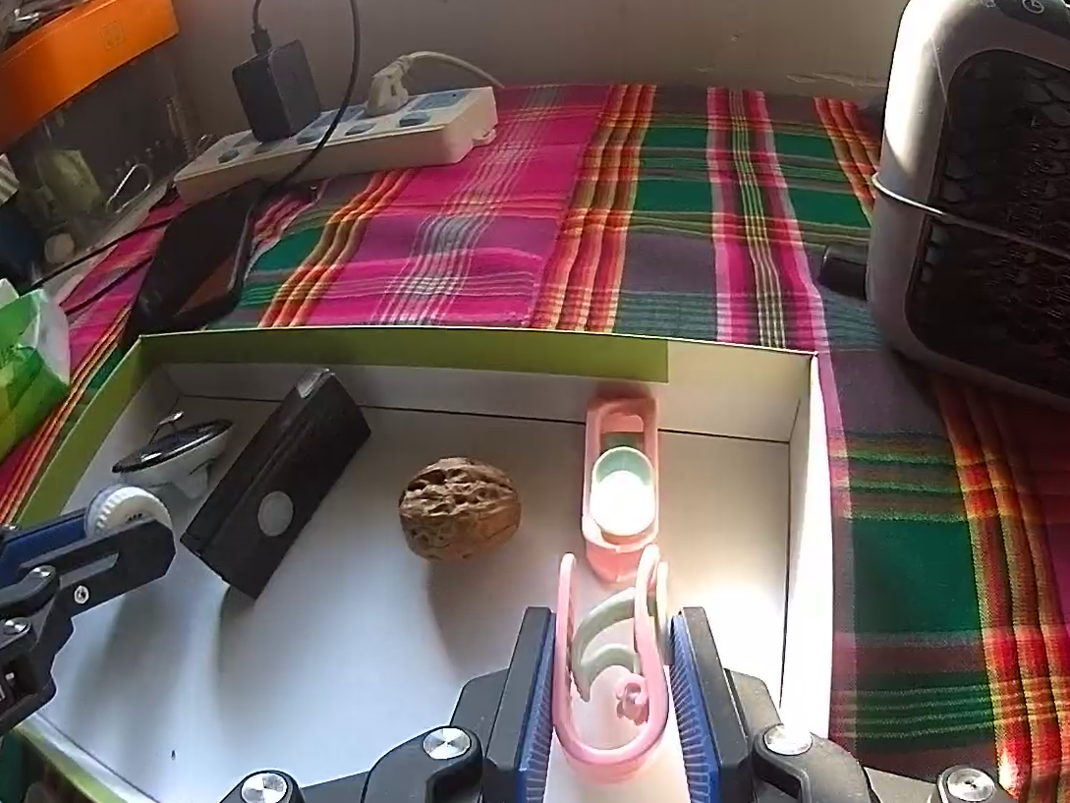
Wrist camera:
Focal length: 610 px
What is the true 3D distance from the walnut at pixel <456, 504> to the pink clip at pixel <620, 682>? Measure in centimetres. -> 6
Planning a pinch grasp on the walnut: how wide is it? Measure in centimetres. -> 3
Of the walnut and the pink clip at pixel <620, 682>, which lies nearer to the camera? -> pink clip
